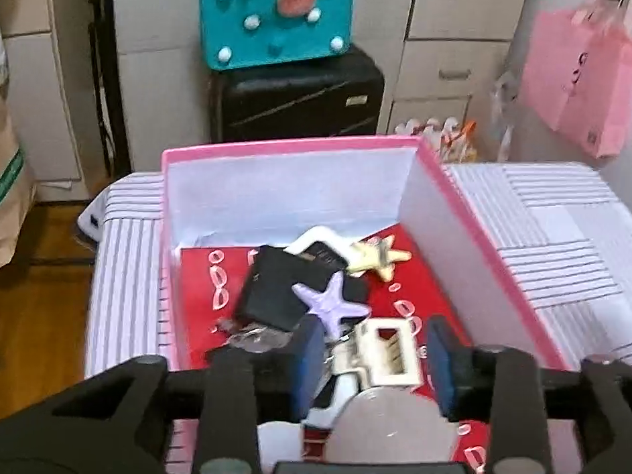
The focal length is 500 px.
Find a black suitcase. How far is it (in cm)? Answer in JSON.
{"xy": [330, 96], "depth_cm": 100.4}
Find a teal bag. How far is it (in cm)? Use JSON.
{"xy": [275, 5], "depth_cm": 87.8}
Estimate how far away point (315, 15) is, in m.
0.92
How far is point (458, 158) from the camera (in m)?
1.39
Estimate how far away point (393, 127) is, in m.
1.44
